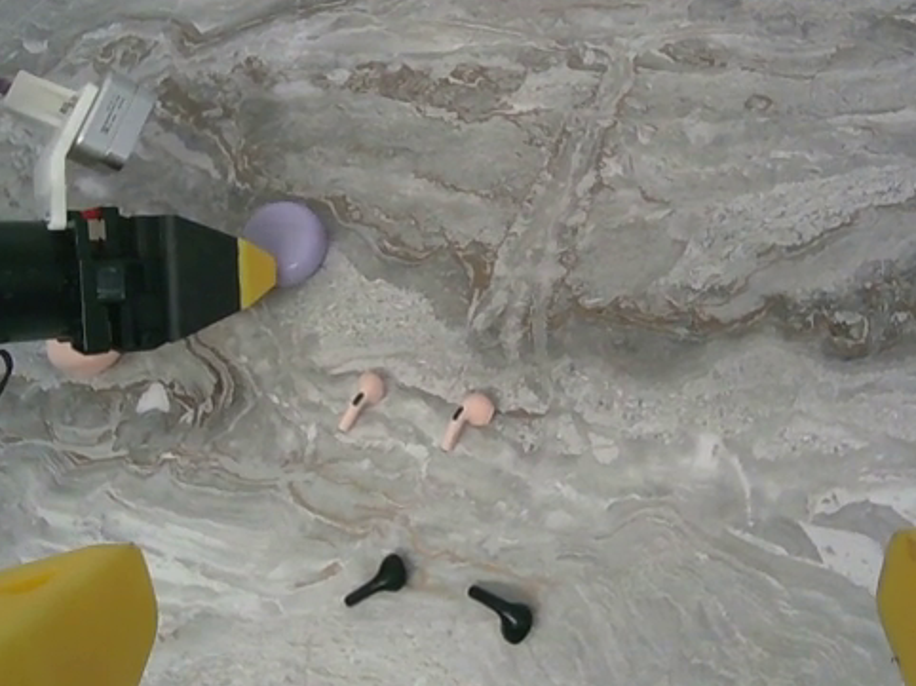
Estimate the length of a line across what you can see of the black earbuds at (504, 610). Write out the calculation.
Physical span ~ 3.1 cm
Opposite edges: (477, 583), (527, 633)
Span in the image = sqrt((527 - 477)**2 + (633 - 583)**2) = 71 px
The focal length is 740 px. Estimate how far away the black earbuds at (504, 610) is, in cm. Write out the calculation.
Distance = focal length * physical span / span in the image = 740 * 3.1 / 71 = 32.3 cm
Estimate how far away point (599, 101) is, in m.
0.432
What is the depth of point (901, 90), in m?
0.388
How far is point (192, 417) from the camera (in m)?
0.408
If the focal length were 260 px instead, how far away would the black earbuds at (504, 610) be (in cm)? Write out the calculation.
Distance = focal length * physical span / span in the image = 260 * 3.1 / 71 = 11.4 cm
